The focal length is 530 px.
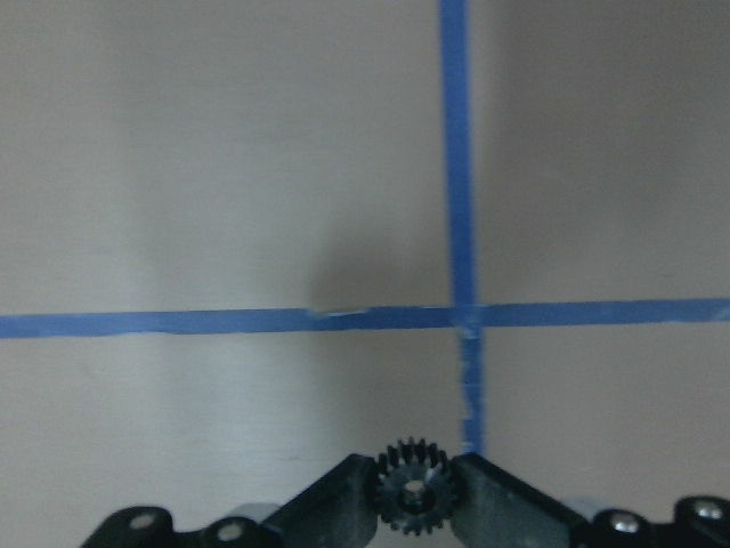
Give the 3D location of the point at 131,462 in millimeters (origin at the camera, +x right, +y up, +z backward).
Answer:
(-106, -84, -237)

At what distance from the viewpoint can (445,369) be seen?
222 mm

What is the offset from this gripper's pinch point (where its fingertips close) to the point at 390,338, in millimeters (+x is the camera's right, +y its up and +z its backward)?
(-3, 32, -59)

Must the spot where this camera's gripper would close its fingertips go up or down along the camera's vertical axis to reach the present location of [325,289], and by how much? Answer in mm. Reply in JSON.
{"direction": "up", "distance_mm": 52}

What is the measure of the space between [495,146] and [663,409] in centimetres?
13.5

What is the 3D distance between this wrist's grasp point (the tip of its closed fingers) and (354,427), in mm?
73

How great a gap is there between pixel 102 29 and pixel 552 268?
190 millimetres

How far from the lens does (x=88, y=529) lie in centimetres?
24.7

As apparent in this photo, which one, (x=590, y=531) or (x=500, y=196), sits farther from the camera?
(x=500, y=196)

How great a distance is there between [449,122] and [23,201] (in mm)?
167

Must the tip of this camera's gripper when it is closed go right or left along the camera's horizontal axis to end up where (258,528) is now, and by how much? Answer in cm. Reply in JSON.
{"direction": "left", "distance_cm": 3.4}

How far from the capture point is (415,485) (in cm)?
13.6

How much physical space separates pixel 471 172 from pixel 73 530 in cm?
24.3

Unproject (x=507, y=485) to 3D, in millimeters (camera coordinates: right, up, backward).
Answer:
(31, -47, -118)

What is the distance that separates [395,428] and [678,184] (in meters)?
0.15

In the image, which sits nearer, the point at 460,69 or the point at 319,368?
the point at 460,69

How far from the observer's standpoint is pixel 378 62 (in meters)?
0.19

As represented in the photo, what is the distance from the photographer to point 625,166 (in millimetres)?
199

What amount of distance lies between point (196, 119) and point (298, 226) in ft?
0.18

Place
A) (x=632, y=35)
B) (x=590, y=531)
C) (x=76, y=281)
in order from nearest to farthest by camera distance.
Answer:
(x=590, y=531) → (x=632, y=35) → (x=76, y=281)

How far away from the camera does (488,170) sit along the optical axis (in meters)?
0.20

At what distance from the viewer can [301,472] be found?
0.778 feet

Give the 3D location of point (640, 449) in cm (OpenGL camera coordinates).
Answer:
(11.9, -7.6, -23.1)

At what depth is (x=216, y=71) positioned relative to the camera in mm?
192

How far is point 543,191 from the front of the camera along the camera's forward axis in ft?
0.66

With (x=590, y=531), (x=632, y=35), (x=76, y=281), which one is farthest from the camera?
(x=76, y=281)

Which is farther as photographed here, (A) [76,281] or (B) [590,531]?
(A) [76,281]
